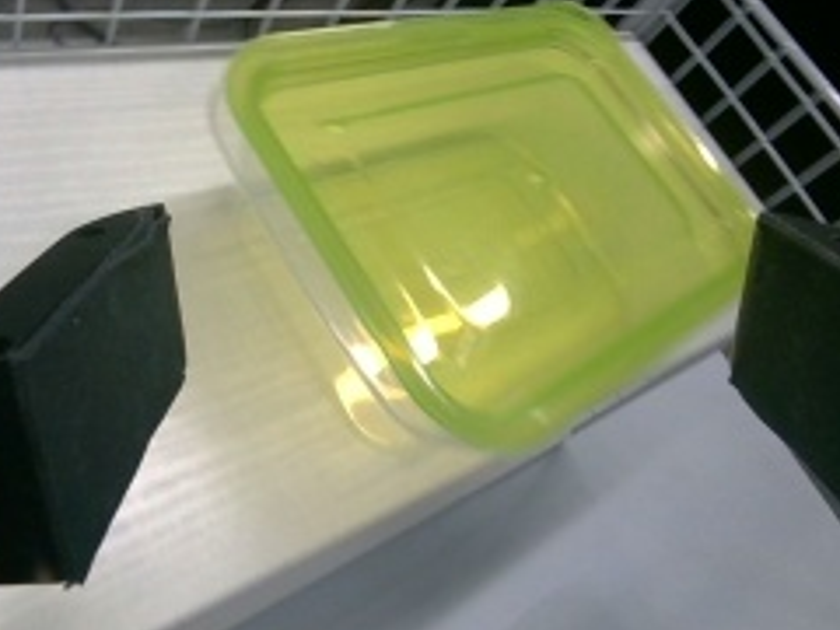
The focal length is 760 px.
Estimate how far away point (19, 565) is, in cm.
7.7
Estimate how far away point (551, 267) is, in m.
0.199
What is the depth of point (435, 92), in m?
0.215
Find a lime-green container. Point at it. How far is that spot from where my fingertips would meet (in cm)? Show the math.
Where the fingertips would meet: at (443, 240), depth ≈ 10.8 cm
Lime-green container: at (477, 176), depth ≈ 20.6 cm
Ahead = object depth - fingertip depth = 20.6 - 10.8 = 9.8 cm
Right of the fingertips ≈ 1.4 cm
Down from the fingertips ≈ -2.2 cm
Straight-line distance = √(ahead² + right² + down²) = √(9.8² + 1.4² + (-2.2)²) = 10.1 cm
